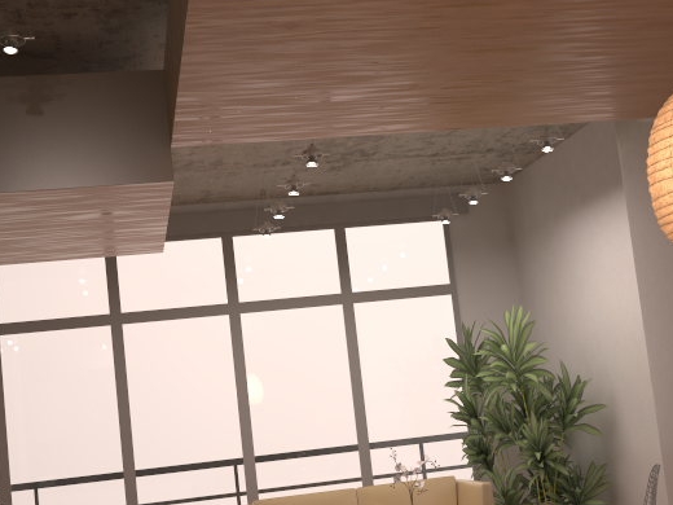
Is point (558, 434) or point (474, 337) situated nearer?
point (558, 434)

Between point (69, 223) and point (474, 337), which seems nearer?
point (69, 223)

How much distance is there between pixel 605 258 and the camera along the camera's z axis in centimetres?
863

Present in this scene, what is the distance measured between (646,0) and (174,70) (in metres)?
1.97

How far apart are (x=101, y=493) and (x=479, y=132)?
435 centimetres

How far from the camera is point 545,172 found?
9690 mm

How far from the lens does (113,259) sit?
9947 mm

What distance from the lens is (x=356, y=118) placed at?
5.55 meters

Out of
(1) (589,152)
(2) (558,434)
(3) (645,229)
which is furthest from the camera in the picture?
(2) (558,434)

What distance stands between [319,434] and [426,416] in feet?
3.24

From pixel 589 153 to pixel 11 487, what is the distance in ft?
17.8

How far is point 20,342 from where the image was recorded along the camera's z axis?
31.8 feet

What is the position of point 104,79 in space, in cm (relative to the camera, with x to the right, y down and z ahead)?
(-115, -85, 571)

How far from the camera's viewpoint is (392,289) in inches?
407

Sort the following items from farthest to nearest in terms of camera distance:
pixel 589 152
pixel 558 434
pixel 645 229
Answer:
pixel 558 434, pixel 589 152, pixel 645 229

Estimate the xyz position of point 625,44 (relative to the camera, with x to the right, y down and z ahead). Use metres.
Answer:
(1.22, -0.88, 4.83)

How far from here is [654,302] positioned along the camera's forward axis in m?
6.32

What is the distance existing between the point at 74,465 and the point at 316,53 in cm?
609

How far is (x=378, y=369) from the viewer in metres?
10.2

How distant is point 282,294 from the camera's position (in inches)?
400

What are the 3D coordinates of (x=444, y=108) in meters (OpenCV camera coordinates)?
(0.52, -0.70, 5.53)

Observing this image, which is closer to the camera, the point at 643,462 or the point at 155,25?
the point at 155,25

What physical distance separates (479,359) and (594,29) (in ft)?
18.5
